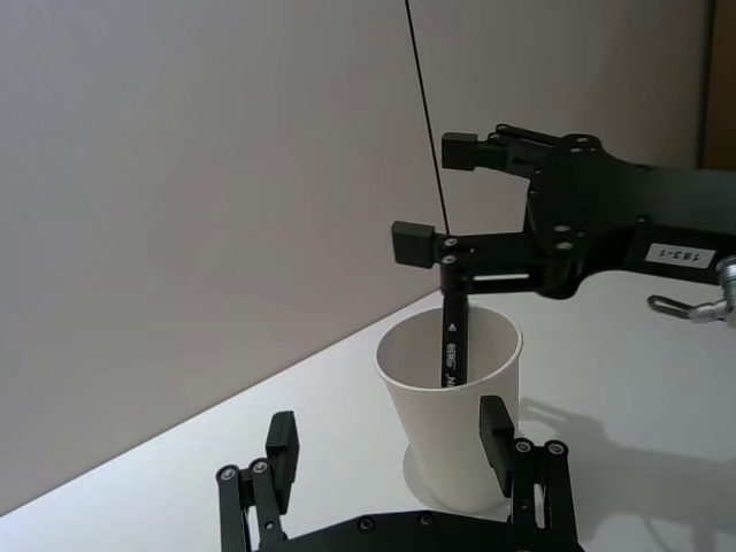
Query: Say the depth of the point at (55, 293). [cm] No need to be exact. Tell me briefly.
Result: I'd estimate 36 cm.
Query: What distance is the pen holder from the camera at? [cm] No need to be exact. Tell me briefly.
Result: About 25 cm from the camera.
